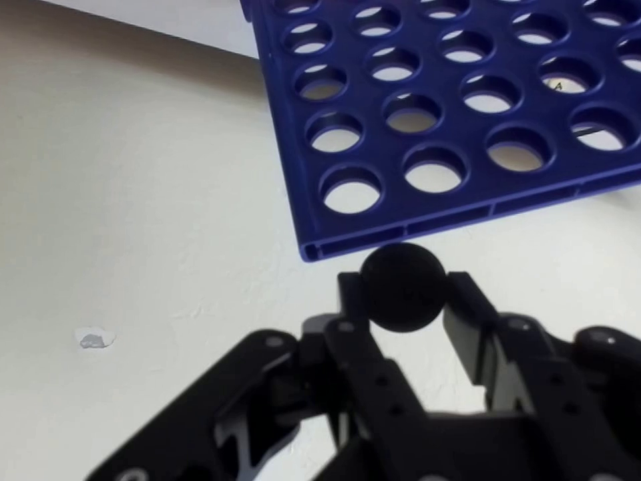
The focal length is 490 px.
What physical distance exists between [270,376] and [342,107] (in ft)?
0.485

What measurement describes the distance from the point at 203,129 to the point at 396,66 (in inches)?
8.66

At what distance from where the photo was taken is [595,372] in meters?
0.116

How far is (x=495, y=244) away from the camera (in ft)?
1.831

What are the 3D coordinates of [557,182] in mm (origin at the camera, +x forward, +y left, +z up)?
(191, -92, 23)

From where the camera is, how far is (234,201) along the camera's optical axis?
39.8cm

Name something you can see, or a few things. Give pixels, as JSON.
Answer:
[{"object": "black ring", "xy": [402, 287]}]

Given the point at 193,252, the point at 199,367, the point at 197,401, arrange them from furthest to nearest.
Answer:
the point at 193,252, the point at 199,367, the point at 197,401

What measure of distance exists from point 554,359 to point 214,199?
12.60 inches

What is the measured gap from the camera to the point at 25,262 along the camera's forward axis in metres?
0.301

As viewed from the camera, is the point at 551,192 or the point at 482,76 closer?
the point at 551,192

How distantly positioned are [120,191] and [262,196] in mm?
113

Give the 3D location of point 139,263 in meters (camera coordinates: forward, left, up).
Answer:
(0.337, 0.124, -0.016)

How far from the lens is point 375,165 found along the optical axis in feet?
0.674

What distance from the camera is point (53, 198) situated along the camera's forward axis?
32.7 centimetres

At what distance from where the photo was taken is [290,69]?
0.237 metres

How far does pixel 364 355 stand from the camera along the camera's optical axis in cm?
10.8

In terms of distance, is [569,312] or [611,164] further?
[569,312]
